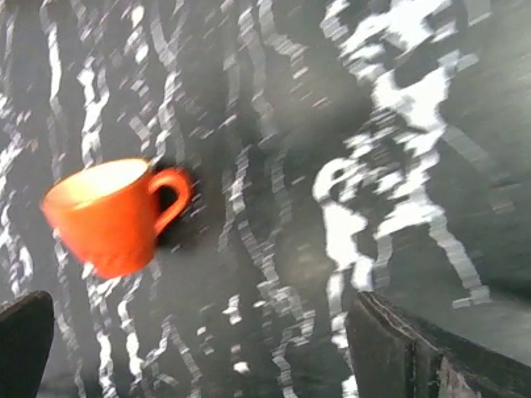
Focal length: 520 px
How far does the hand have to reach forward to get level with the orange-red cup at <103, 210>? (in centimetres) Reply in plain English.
To be level with the orange-red cup at <103, 210>, the gripper must still advance 10.7 cm.
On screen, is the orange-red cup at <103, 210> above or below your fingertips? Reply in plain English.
The orange-red cup at <103, 210> appears above the fingertips in the image.
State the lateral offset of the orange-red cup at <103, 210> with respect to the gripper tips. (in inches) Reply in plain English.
The left-right offset of the orange-red cup at <103, 210> with respect to the end effector is 2.2 in left.
